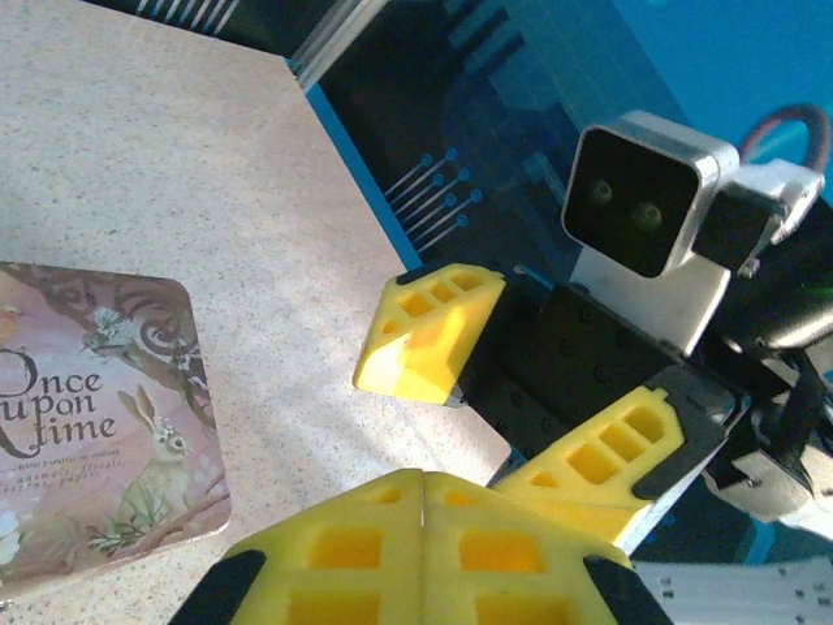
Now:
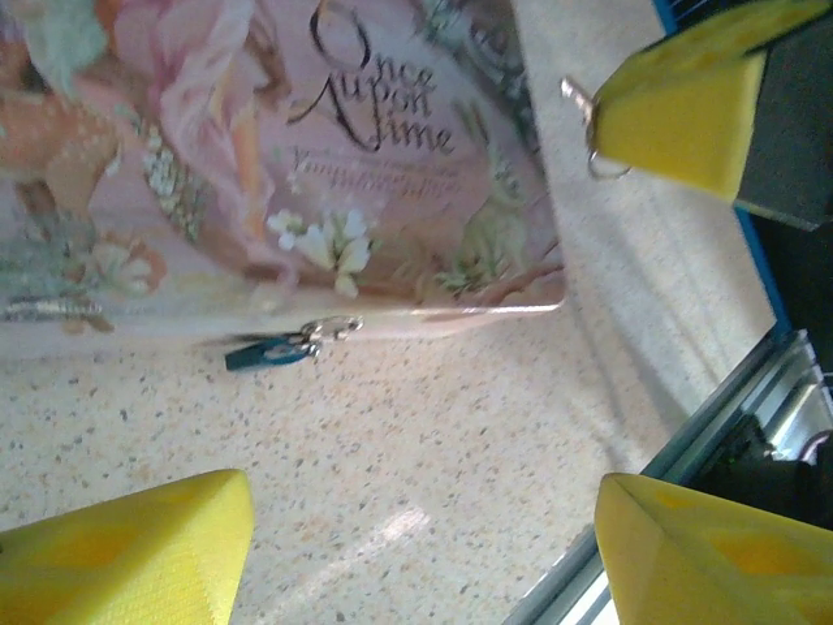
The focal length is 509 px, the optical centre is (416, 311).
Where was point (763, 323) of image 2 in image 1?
[500, 455]
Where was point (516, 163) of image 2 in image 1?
[182, 423]
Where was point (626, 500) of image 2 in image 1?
on the gripper
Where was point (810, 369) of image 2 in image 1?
hidden
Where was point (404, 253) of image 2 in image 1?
[56, 533]
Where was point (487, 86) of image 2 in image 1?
[156, 368]
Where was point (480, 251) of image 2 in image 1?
[138, 509]
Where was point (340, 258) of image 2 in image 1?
out of view
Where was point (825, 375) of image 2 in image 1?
hidden
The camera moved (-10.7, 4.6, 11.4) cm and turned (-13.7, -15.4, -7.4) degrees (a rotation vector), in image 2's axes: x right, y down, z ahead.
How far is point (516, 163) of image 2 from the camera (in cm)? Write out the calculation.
In image 1: (182, 423)
Lens distortion: small
Without the rotation = (182, 423) rotated by (13.7, 15.4, 7.4) degrees = (332, 276)
Disparity in x = 332 - 516 = -184 px
Pixels from centre = 332 - 416 = -84 px
Depth = (focal length * move right - pixels from centre * move ahead) / disparity = (509 * (-10.7) - (-84) * 11.4) / (-184) = (-5446.3 - (-957.6)) / (-184) = -4488.7 / (-184) = 24.4 cm
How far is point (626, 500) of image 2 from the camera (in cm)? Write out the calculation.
In image 1: it moves with the camera, so can't triangulate
Depth: about 8.1 cm
